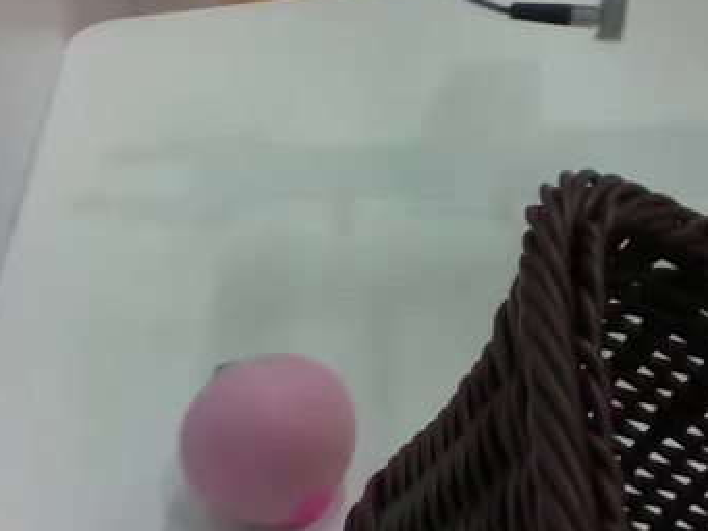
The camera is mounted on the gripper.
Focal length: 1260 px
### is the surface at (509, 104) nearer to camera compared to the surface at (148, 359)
nope

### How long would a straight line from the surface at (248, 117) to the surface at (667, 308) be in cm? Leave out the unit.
36.9

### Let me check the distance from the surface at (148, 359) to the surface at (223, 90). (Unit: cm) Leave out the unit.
21.9

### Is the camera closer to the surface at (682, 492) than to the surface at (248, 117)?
yep

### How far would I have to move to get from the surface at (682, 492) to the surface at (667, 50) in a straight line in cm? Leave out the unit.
35.6

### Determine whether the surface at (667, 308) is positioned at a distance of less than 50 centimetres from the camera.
yep

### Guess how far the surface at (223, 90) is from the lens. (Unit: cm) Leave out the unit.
70.8

